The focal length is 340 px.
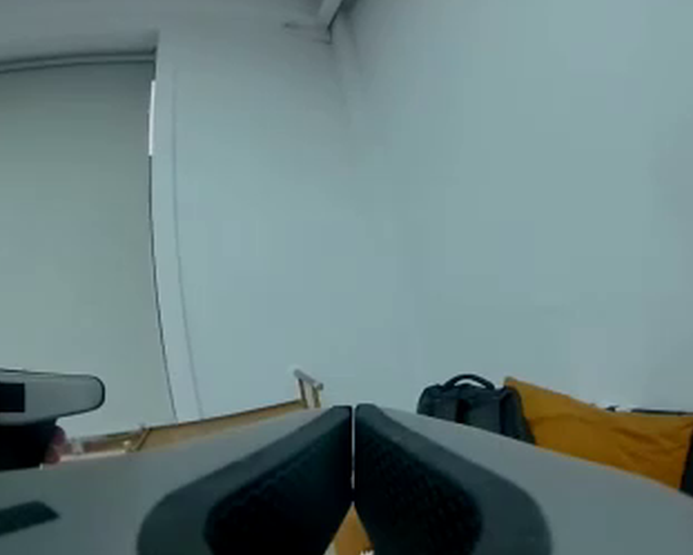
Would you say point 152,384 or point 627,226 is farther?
point 152,384

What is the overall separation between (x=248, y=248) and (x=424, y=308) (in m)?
0.80

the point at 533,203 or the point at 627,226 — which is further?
the point at 533,203

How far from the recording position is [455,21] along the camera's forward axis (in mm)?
1009

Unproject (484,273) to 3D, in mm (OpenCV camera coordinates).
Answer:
(480, -11, 1120)

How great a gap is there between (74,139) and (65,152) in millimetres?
80

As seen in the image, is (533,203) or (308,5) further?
(308,5)

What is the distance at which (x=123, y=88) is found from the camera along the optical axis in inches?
56.37

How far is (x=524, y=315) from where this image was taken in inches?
38.89

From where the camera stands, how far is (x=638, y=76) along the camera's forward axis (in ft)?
1.83

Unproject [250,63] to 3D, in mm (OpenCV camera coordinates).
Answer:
(-506, -1097, 1518)

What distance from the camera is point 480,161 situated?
41.74 inches

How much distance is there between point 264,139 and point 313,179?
0.998 ft

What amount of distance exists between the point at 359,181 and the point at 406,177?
13.05 inches

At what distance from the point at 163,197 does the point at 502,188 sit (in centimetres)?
131.2

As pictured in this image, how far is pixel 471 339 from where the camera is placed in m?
1.21

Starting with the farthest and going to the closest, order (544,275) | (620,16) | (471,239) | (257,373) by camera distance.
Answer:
(257,373) > (471,239) > (544,275) > (620,16)

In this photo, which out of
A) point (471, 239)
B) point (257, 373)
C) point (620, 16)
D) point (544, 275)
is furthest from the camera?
point (257, 373)

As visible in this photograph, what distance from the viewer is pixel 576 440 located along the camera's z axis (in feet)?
2.11

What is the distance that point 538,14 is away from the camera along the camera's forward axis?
736mm

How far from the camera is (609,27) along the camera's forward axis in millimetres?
577

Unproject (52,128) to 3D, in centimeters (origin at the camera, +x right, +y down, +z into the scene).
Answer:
(-148.1, -71.3, 128.7)

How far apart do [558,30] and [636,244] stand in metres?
0.63
